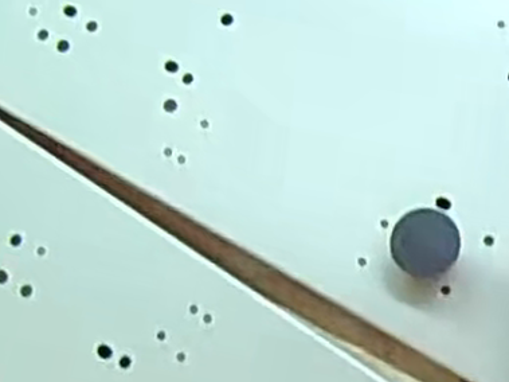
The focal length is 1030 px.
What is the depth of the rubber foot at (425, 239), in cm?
46.5
